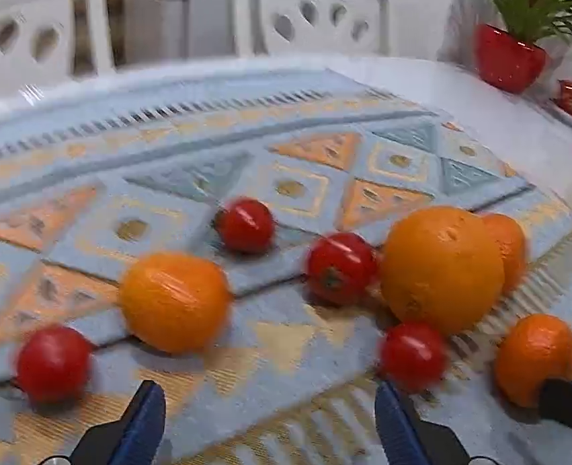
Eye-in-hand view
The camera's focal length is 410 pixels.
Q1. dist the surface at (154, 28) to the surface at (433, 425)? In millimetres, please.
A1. 1236 millimetres

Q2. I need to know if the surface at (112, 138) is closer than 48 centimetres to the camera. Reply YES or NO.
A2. YES

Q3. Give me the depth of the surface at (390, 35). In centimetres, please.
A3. 77.3 centimetres

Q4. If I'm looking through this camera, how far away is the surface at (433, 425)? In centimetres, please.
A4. 8.8 centimetres

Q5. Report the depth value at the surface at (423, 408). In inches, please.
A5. 6.0 inches

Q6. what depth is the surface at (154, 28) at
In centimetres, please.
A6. 106.2 centimetres

